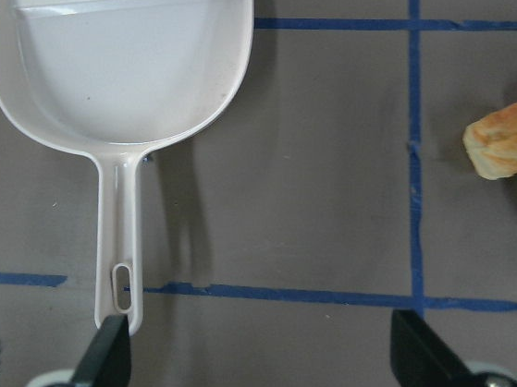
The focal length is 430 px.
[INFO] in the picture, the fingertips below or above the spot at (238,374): Above.
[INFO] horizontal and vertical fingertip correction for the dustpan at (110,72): 4.6 inches left, 4.7 inches up.
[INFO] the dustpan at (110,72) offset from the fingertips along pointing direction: 9.3 inches.
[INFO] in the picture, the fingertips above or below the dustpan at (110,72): Below.
